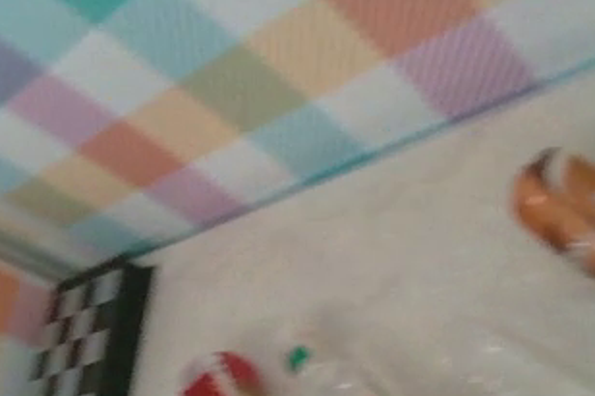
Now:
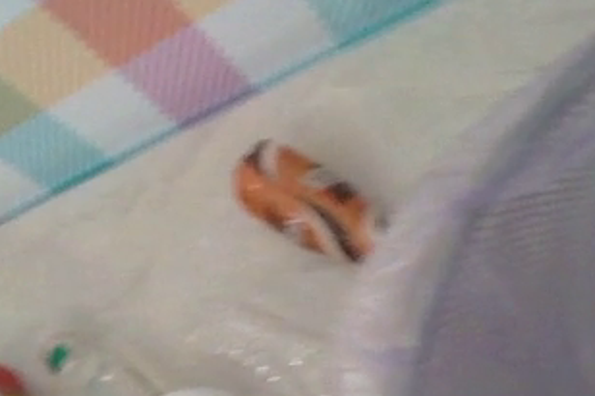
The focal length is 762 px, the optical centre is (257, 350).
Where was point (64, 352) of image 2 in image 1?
[305, 354]
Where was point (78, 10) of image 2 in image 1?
out of view
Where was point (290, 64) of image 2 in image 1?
[588, 58]
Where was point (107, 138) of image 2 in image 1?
[370, 130]
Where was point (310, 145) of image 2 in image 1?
out of view
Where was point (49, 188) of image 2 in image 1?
[304, 178]
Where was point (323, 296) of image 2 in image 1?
out of view
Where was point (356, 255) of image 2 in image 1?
out of view
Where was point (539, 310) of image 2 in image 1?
out of view
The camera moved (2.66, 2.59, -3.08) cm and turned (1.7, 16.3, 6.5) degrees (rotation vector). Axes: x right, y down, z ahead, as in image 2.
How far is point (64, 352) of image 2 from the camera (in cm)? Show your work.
In image 1: (305, 354)
Lens distortion: small
Corrected for the turn = (305, 354) rotated by (-1.7, -16.3, -6.5) degrees = (87, 384)
Disparity in y = 384 - 352 = 32 px
Pixels from centre = 384 - 350 = 34 px
Depth = (focal length * move down - pixels from centre * move ahead) / disparity = (762 * 2.59 - 34 * (-3.08)) / 32 = (1973.58 - (-104.72)) / 32 = 2078.3 / 32 = 64.9 cm
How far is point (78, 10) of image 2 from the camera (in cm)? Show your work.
In image 1: out of view, so can't triangulate
Depth by eye ≈ 60.5 cm
